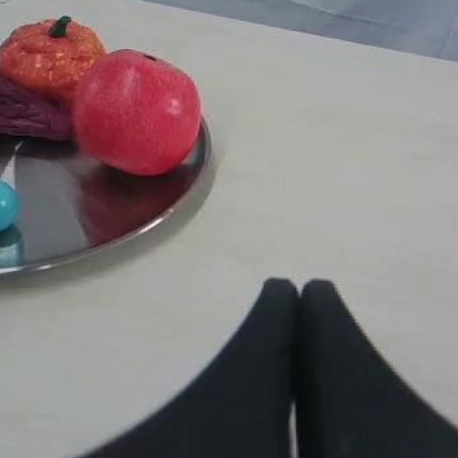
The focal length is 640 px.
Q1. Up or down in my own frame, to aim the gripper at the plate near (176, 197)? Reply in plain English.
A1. Move the gripper down.

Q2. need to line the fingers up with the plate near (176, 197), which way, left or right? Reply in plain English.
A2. Left!

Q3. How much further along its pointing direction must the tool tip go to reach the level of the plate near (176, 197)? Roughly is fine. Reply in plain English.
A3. Still 277 mm.

